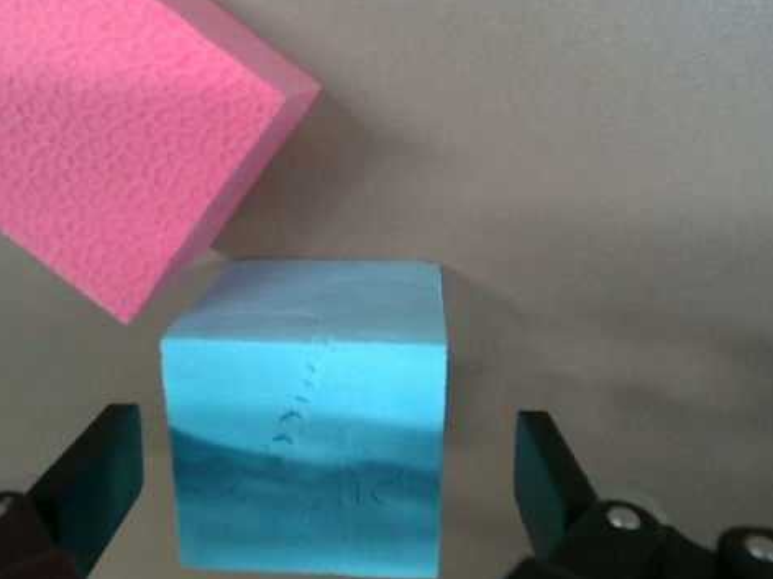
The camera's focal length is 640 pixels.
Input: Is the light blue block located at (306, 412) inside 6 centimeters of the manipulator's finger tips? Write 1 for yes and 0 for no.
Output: 1
